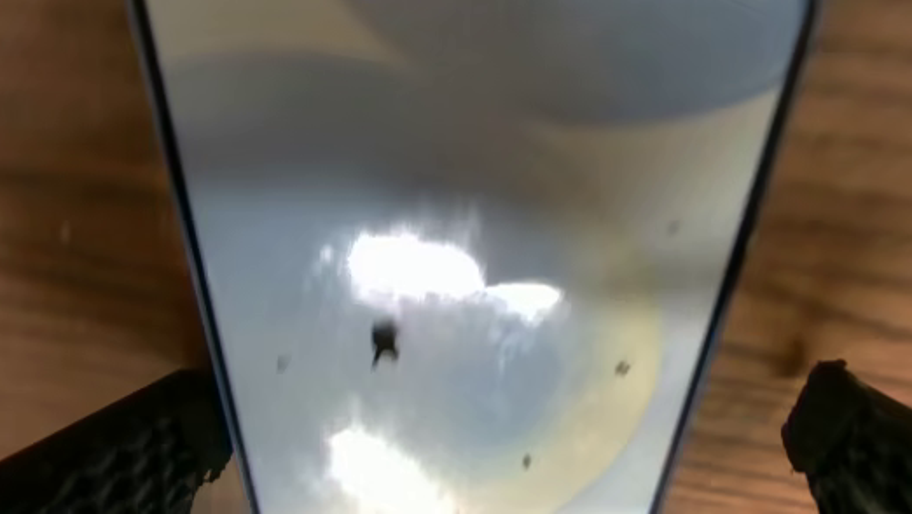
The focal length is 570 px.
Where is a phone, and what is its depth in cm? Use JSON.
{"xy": [474, 93], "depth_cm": 7.2}
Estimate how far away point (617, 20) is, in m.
0.069
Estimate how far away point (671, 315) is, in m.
0.089
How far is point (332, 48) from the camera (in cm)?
6.9
